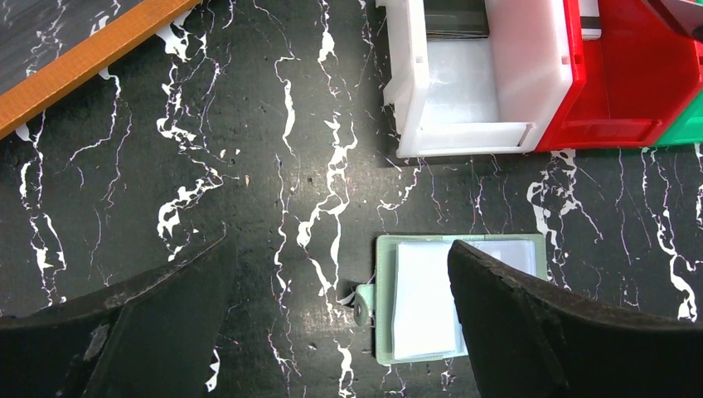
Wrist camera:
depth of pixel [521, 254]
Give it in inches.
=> 12.2 inches
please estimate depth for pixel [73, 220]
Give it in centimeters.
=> 26.7 centimeters
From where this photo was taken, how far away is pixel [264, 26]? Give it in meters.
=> 0.301 meters
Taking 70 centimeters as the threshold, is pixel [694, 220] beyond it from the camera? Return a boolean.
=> false
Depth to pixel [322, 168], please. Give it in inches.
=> 11.8 inches
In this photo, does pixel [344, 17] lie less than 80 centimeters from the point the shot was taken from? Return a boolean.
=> true
